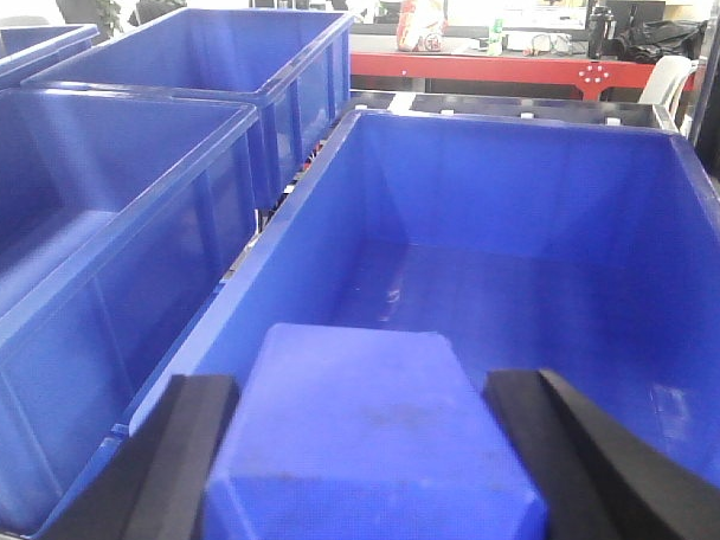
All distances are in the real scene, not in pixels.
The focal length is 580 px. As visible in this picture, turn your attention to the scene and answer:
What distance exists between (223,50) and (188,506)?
1.121m

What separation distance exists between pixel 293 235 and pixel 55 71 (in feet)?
1.830

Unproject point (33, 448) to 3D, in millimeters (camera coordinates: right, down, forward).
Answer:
(-235, 129, 429)

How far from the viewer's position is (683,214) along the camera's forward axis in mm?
516

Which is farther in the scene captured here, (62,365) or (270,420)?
(62,365)

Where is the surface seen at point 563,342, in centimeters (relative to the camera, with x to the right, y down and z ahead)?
(20.2, 7.2, 58.6)

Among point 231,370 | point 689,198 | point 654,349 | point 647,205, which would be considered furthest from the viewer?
point 647,205

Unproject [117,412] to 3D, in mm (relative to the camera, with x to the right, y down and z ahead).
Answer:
(-210, 124, 515)

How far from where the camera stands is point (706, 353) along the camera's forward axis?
0.431 metres

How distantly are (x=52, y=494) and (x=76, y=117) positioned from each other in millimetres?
490

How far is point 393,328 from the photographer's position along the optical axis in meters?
0.605

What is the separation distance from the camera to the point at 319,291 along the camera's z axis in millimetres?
562

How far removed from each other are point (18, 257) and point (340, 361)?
75.5 cm

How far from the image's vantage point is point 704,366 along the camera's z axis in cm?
43.4

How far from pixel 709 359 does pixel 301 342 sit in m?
0.417

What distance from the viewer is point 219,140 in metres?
0.615

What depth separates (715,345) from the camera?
16.42 inches

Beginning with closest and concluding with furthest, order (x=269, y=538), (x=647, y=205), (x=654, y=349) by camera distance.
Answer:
1. (x=269, y=538)
2. (x=654, y=349)
3. (x=647, y=205)

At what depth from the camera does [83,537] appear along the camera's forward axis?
2.72 inches

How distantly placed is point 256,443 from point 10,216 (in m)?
0.820

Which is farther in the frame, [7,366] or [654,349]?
[654,349]

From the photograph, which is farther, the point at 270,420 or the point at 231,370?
the point at 231,370

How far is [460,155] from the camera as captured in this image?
2.171 ft
